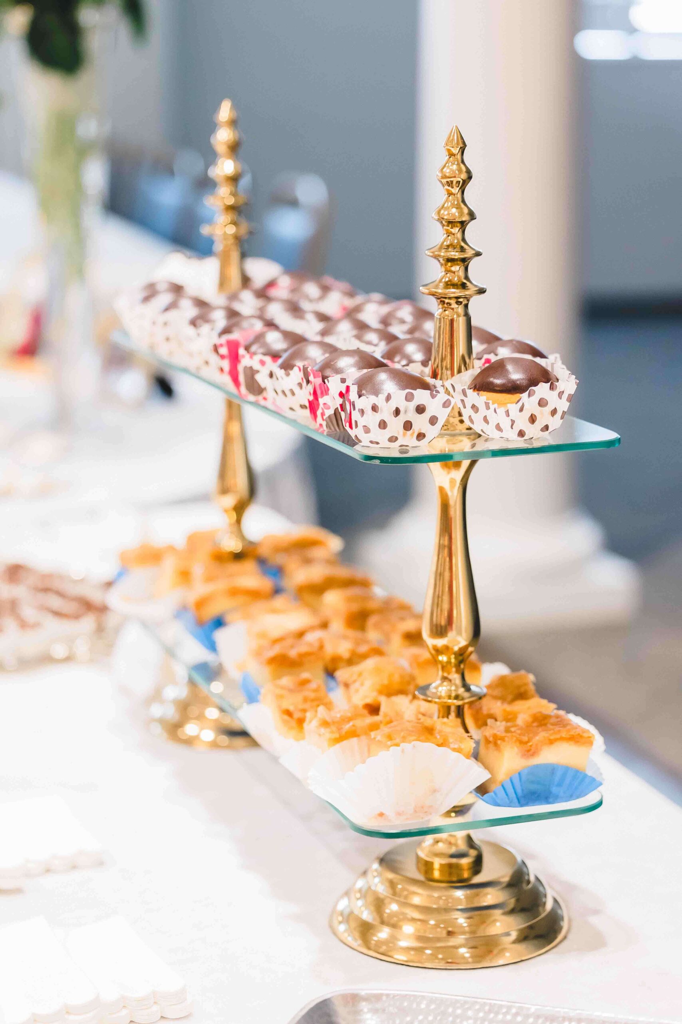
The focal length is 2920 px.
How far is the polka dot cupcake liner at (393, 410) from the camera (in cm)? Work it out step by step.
Opposite edges: (344, 402), (449, 412)
Real size ≈ 5.2 cm
Apparent size = √((449 - 344)² + (412 - 402)²) = 105 px
Distance from the camera = focal length × real size / apparent size = 2920 × 5.2 / 105 = 144.6 cm
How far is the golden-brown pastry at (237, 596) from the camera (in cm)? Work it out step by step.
Opposite edges: (191, 609), (269, 579)
Real size ≈ 5.1 cm
Apparent size = √((269 - 191)² + (609 - 579)²) = 84 px
Distance from the camera = focal length × real size / apparent size = 2920 × 5.1 / 84 = 177.3 cm
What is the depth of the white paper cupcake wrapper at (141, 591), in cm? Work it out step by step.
Opposite edges: (106, 595), (181, 595)
Real size ≈ 4.7 cm
Apparent size = 181 - 106 = 75 px
Distance from the camera = focal length × real size / apparent size = 2920 × 4.7 / 75 = 183.0 cm
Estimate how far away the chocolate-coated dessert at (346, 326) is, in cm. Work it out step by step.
Opposite edges: (317, 334), (366, 323)
Real size ≈ 2.8 cm
Apparent size = √((366 - 317)² + (334 - 323)²) = 50 px
Distance from the camera = focal length × real size / apparent size = 2920 × 2.8 / 50 = 163.5 cm
